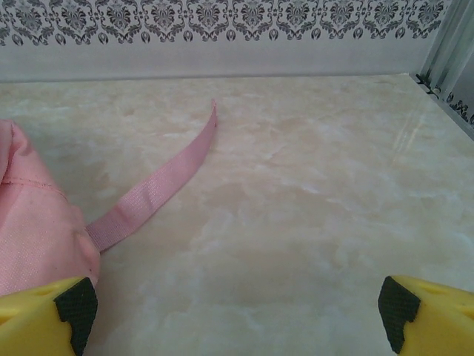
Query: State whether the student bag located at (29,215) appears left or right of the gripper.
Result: Left.
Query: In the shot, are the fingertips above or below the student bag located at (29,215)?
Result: Below.
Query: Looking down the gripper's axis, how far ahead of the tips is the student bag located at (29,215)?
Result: 5.5 centimetres.
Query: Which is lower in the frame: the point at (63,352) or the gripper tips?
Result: The point at (63,352).
